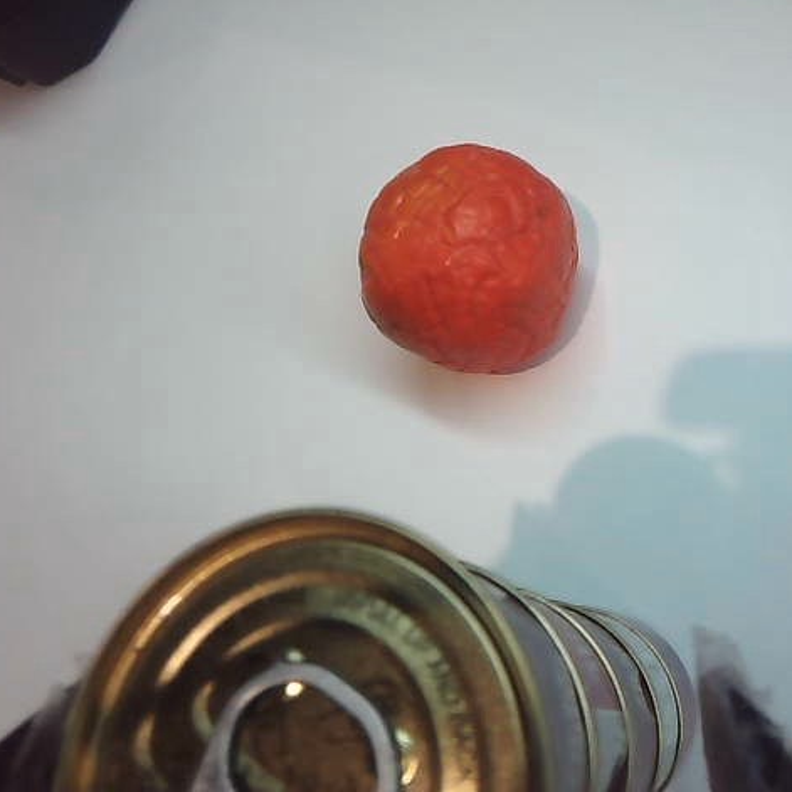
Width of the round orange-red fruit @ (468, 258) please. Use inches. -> Close to 2.8 in.
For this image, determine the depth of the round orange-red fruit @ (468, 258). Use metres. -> Roughly 0.224 m.
